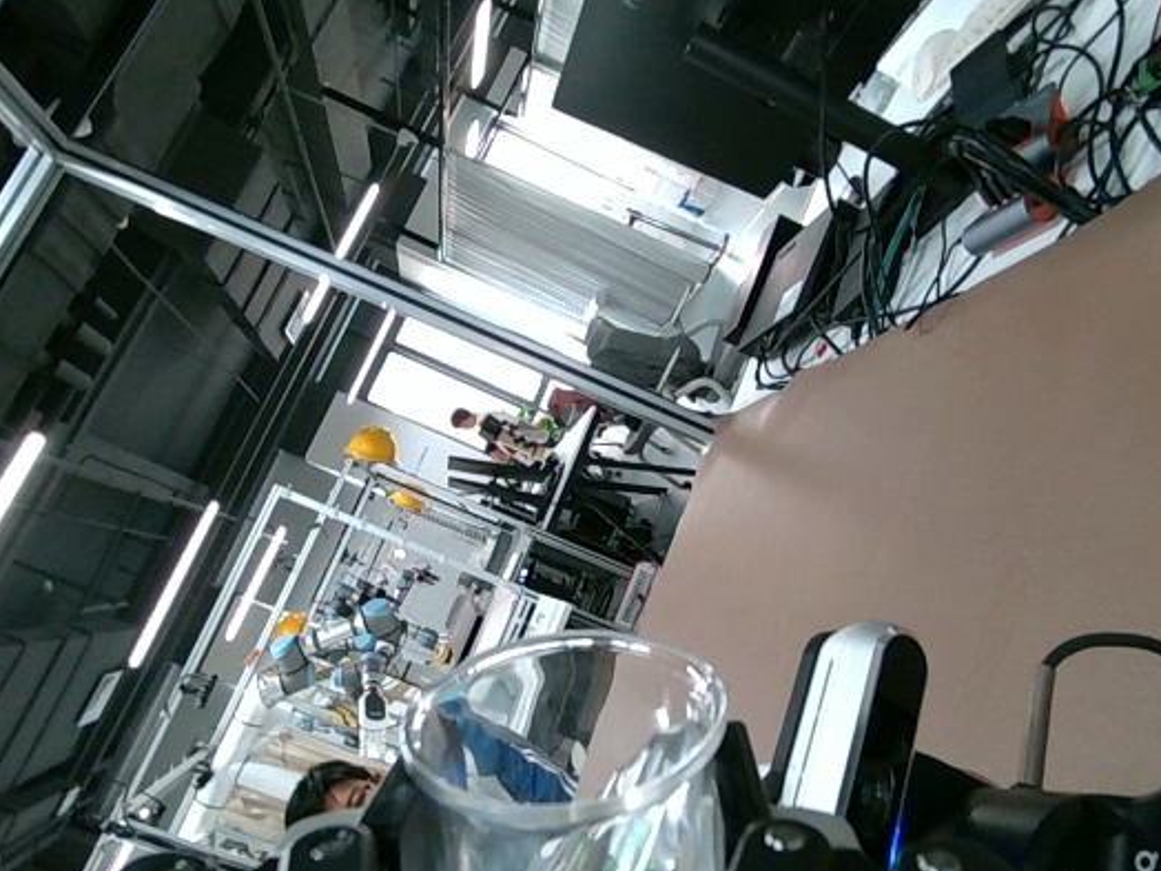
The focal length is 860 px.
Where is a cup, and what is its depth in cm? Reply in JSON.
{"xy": [561, 752], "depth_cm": 16.5}
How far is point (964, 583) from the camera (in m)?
0.595
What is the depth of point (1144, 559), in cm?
44.9
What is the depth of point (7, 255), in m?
1.297
